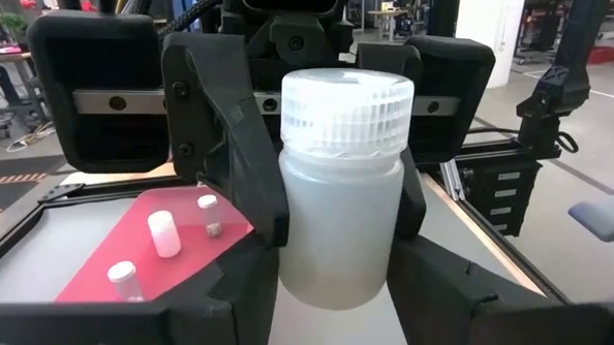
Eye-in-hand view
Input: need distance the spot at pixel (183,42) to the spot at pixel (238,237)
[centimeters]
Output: 41.6
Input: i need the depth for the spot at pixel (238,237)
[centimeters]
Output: 49.7
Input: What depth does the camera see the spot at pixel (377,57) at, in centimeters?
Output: 12.8
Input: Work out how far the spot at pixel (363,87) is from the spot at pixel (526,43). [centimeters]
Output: 599.4
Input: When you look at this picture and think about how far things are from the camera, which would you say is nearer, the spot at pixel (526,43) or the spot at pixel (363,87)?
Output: spot at pixel (363,87)
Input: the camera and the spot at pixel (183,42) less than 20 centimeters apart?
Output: yep
